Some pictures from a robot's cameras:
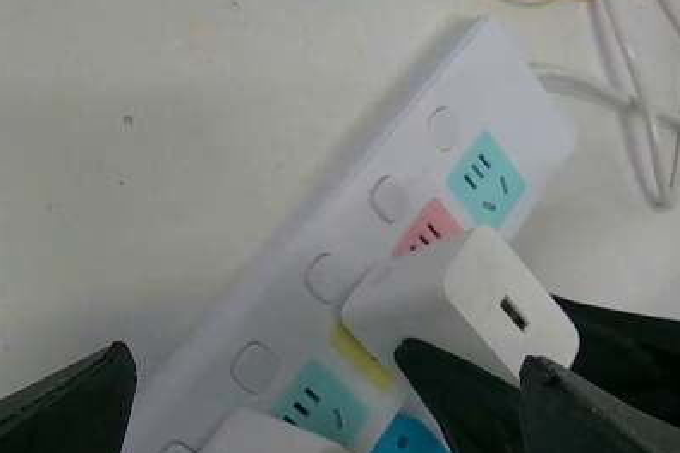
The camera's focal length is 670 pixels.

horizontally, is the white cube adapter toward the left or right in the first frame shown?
right
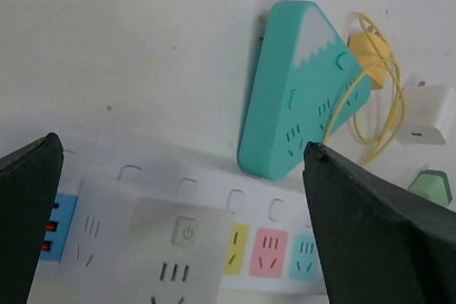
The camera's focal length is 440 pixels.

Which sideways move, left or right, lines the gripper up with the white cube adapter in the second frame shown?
left
